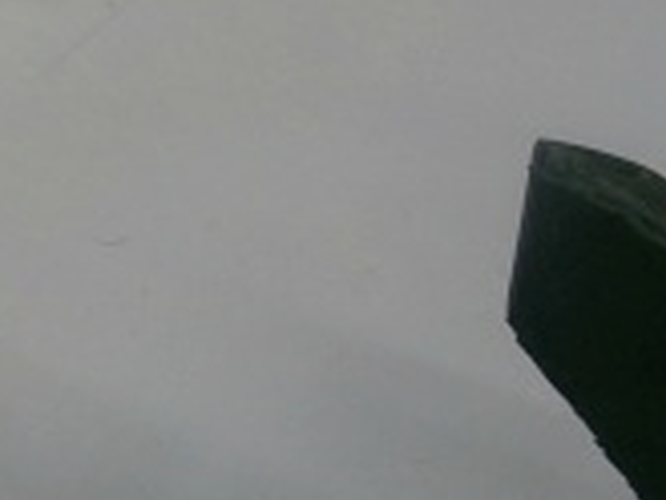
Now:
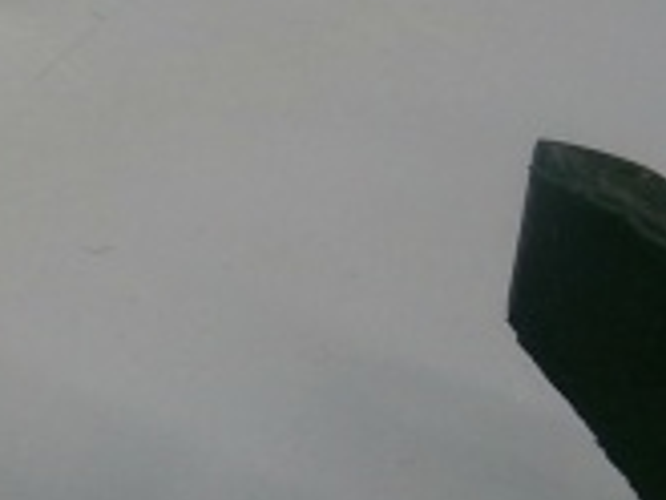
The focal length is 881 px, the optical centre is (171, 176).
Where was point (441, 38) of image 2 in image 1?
[459, 32]
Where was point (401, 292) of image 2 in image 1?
[417, 288]
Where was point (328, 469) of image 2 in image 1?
[342, 467]
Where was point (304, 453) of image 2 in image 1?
[317, 450]
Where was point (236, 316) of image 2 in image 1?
[249, 311]
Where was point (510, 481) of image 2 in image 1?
[526, 482]
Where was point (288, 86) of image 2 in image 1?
[303, 79]
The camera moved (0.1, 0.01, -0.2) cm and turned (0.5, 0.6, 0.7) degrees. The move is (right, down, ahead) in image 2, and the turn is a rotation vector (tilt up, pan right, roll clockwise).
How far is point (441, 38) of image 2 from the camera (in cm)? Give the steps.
Match in image 1: (459, 32)
Lens distortion: small
Corrected for the turn = (459, 32) rotated by (-0.5, -0.6, -0.7) degrees = (447, 37)
Shift in x = 447 − 441 = 6 px, too small to triangulate
Estimated depth ≈ 26.4 cm
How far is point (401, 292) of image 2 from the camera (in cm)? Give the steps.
Match in image 1: (417, 288)
Lens distortion: small
Corrected for the turn = (417, 288) rotated by (-0.5, -0.6, -0.7) degrees = (409, 293)
Shift in x = 409 − 401 = 8 px, too small to triangulate
Estimated depth ≈ 18.4 cm
